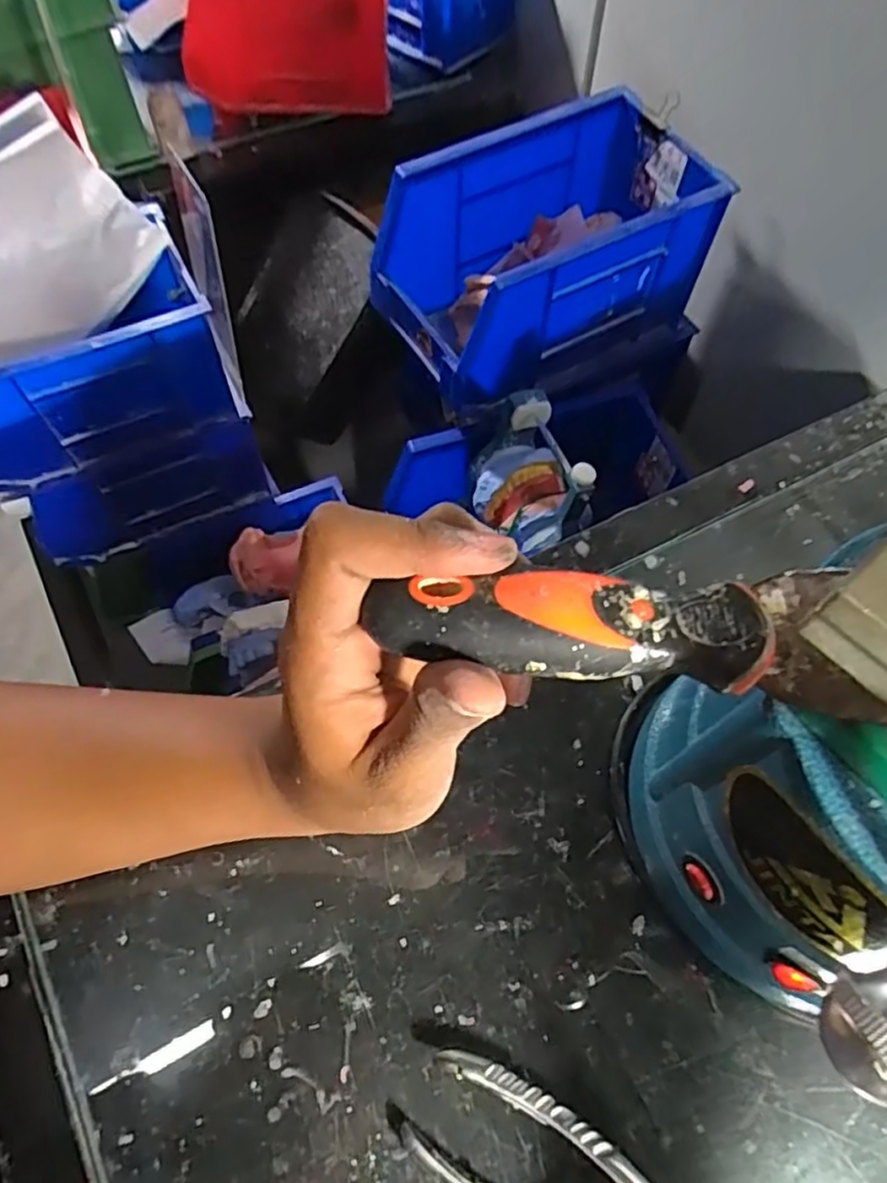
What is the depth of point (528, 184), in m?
0.45
